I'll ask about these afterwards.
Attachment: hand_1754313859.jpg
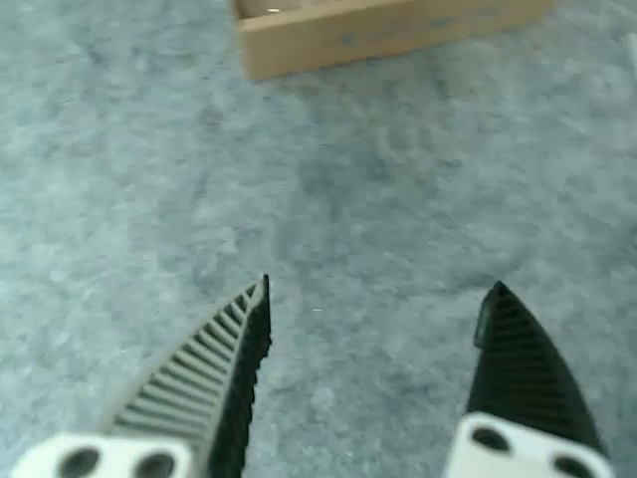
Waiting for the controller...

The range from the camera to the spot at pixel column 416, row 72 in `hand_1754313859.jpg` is 234 millimetres.
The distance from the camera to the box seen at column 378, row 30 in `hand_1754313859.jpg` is 198 millimetres.
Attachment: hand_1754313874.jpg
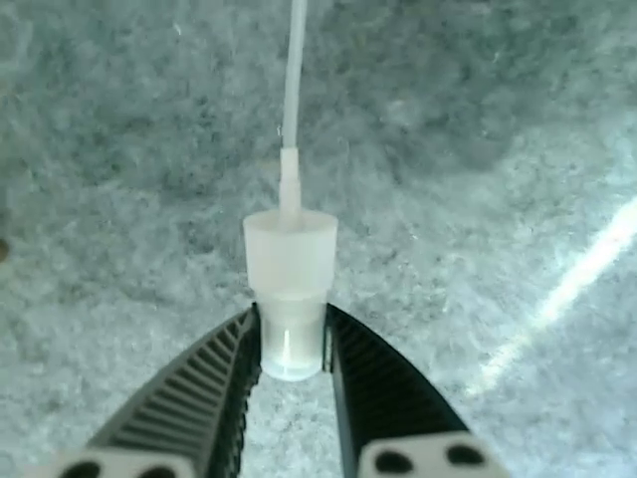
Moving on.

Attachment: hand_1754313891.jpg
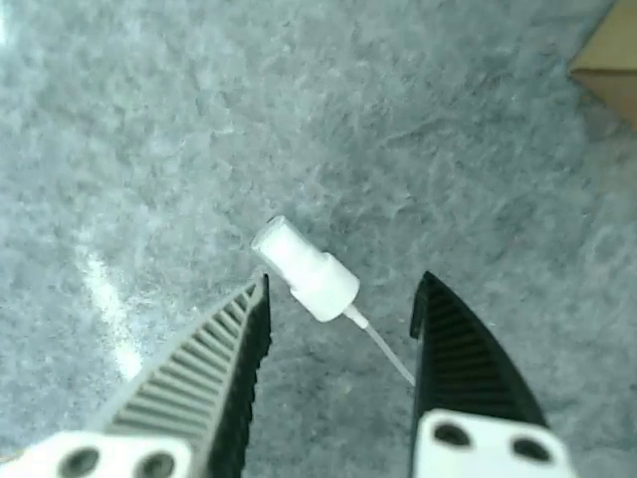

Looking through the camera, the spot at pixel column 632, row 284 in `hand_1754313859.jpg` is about 233 millimetres away.
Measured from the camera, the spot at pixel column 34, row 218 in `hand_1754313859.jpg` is 229 millimetres away.
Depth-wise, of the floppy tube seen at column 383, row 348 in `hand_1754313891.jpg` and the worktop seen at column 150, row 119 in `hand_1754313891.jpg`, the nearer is the worktop.
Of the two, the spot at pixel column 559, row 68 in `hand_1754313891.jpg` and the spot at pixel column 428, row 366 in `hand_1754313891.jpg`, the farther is the spot at pixel column 559, row 68 in `hand_1754313891.jpg`.
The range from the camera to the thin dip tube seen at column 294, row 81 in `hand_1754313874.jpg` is 153 millimetres.
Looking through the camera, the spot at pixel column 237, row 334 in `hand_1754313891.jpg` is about 107 millimetres away.
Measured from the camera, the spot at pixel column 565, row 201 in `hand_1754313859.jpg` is 234 millimetres away.
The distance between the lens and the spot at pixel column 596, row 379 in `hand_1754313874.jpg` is 192 millimetres.
